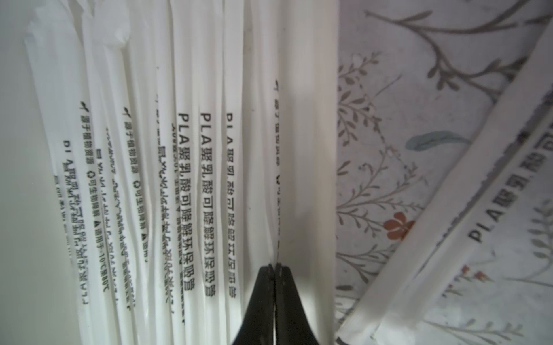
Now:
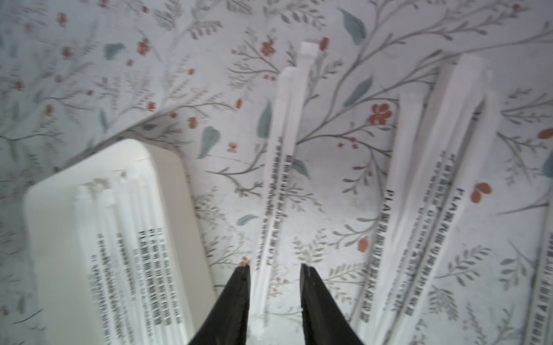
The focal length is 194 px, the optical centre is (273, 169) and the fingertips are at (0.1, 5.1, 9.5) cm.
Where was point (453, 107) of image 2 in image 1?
out of view
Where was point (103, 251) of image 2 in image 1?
[88, 138]
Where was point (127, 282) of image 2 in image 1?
[134, 204]
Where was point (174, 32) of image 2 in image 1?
out of view
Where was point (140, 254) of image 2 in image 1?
[172, 158]
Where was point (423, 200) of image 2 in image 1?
out of view
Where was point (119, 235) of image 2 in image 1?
[127, 113]
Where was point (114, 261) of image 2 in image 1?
[110, 161]
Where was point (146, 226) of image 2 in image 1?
[195, 106]
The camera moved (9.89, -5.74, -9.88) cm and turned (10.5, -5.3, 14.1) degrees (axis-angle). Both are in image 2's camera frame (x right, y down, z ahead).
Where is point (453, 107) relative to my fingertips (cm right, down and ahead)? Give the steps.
Match in image 1: out of view, so can't triangulate
Estimated depth ≈ 13.1 cm
Right of the camera ≈ 12.2 cm
Down from the camera ≈ -3.9 cm
From the fingertips = (right, down, depth) − fingertips = (12.2, -3.9, 13.1) − (0.1, 5.1, 9.5) = (12.1, -9.0, 3.6) cm
If I closed now, would that point be between the fingertips? no
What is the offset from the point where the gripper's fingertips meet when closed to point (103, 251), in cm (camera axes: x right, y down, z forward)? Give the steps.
Match in image 1: (88, 138)
Lens distortion: small, but non-square pixels can throw off triangulation
Estimated depth ≈ 23.2 cm
Right of the camera ≈ -20.4 cm
Down from the camera ≈ 9.2 cm
From the fingertips = (right, down, depth) − fingertips = (-20.4, 9.2, 23.2) − (0.1, 5.1, 9.5) = (-20.5, 4.1, 13.7) cm
If I closed now, would that point be between the fingertips? no
